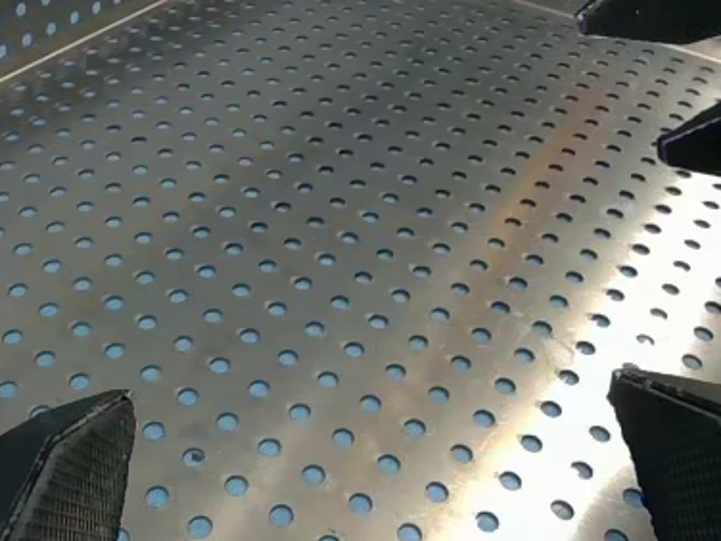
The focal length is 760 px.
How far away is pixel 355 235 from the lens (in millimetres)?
274

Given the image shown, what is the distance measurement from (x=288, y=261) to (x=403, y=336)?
4.9cm

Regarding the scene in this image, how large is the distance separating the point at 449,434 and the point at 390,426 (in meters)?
0.02

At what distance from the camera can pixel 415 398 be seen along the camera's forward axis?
0.22m

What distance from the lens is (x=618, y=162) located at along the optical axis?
1.075 ft

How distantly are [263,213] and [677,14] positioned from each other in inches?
5.75

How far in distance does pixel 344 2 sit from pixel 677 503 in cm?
37.1

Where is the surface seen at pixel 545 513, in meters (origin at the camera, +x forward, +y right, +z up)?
(0.202, 0.049, -0.065)

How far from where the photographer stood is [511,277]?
0.27 metres

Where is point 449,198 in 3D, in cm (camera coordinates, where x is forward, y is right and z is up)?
(29.5, 3.4, 2.7)

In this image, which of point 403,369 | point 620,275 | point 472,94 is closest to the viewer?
point 403,369

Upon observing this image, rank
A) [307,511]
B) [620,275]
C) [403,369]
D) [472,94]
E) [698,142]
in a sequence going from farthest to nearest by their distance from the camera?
[472,94], [620,275], [403,369], [307,511], [698,142]

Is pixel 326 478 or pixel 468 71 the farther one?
pixel 468 71

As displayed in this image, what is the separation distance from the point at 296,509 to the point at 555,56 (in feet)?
0.94

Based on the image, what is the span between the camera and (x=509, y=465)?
211 millimetres

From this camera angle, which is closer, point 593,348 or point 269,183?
point 593,348

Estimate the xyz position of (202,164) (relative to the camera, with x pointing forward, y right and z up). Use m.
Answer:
(0.297, -0.063, 0.042)

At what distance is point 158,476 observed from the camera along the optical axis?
0.20m

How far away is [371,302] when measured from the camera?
0.25 m

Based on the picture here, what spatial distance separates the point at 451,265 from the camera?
0.27m

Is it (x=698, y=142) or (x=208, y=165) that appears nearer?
(x=698, y=142)

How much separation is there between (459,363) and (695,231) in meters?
0.12

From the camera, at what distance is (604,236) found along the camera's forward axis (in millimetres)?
292
